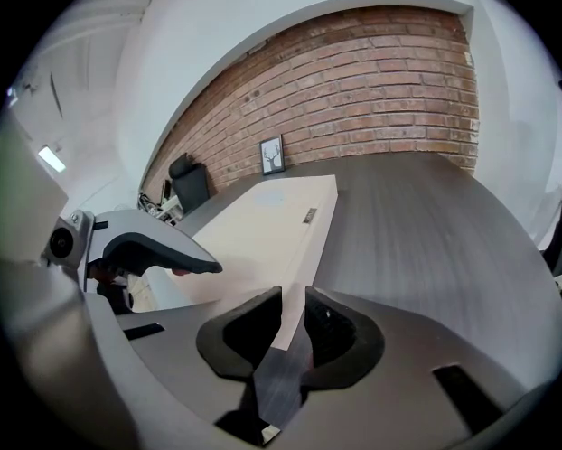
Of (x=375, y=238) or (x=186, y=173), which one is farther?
(x=186, y=173)

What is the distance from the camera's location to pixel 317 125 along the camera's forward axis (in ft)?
1.768

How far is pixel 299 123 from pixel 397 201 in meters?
0.589

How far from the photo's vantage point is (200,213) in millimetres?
615

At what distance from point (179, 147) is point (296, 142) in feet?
4.004

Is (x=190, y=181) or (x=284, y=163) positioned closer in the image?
(x=284, y=163)

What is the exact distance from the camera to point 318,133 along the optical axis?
562 mm

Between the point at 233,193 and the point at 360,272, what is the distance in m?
0.652

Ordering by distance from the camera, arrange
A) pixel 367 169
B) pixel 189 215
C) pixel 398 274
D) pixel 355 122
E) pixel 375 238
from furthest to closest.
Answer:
pixel 189 215 > pixel 355 122 > pixel 367 169 > pixel 375 238 > pixel 398 274

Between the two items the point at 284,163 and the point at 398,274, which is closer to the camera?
the point at 398,274

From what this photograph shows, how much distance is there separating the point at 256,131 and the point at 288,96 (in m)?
0.271

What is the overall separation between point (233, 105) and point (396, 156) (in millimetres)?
890

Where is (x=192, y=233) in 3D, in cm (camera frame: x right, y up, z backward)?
(-32.6, -3.2, -45.4)

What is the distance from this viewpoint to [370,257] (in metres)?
0.158

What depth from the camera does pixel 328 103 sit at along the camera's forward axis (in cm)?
45.4

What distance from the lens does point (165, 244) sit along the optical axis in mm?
87

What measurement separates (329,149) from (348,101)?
0.238m

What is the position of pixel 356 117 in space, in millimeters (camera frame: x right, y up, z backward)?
(317, 466, -439)

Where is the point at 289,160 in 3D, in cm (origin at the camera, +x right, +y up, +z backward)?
(4.6, 36.6, -72.4)

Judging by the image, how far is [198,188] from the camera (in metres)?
1.113

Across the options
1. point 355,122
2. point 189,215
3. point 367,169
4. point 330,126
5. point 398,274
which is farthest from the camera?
point 189,215

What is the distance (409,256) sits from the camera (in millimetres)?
131

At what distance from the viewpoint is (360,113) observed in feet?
1.384
